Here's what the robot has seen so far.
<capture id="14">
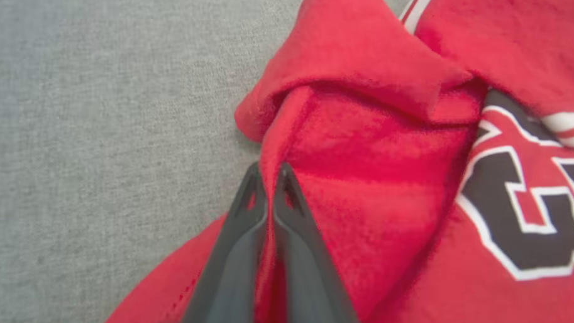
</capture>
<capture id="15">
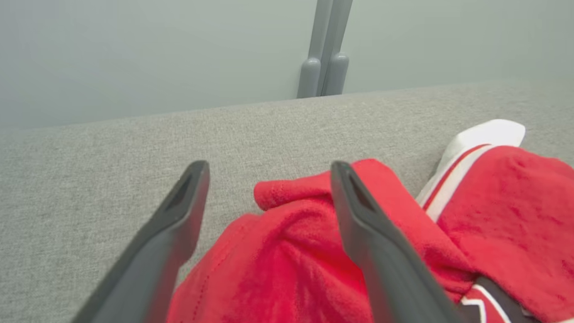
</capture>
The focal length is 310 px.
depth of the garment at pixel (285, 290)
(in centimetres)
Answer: 14.2
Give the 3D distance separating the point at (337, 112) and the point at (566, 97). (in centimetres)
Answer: 30.0
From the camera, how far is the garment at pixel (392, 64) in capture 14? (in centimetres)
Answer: 11.4
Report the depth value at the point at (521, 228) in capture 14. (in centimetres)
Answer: 10.2
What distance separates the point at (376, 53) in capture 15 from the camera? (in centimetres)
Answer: 64.4
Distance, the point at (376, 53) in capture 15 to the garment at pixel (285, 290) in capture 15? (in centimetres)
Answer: 60.5
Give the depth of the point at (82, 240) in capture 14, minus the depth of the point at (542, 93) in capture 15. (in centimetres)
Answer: -28.1
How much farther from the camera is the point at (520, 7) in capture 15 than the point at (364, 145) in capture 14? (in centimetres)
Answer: 54.4
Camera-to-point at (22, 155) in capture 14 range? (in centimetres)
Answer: 11.5
